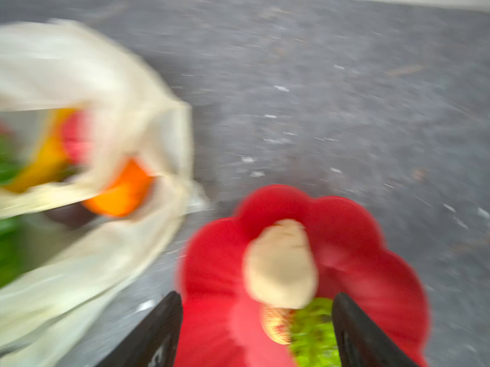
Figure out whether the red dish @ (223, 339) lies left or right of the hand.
left
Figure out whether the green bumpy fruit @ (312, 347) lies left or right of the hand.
right
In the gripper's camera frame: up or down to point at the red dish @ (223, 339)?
down
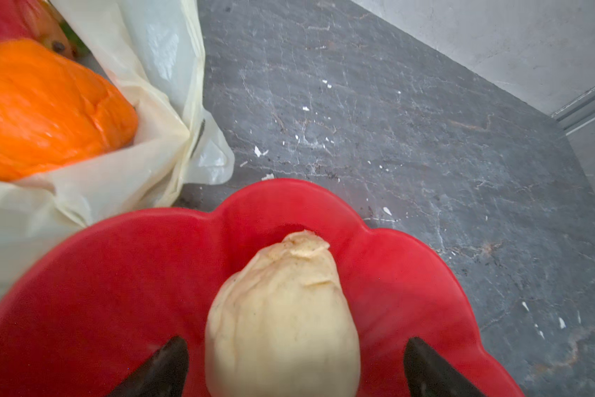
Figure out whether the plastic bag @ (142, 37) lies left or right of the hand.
left
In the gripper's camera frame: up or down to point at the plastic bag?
up
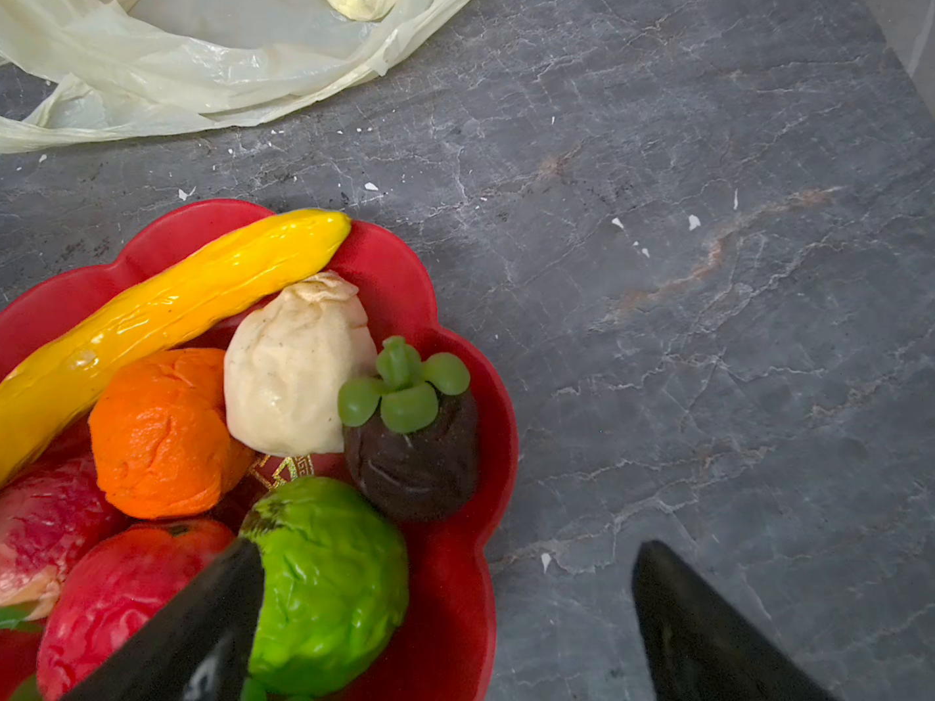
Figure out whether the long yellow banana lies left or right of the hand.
left
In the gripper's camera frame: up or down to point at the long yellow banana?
up
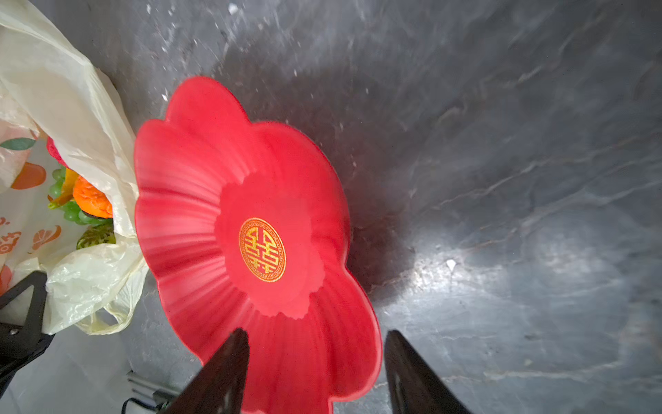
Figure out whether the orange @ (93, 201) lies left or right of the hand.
left
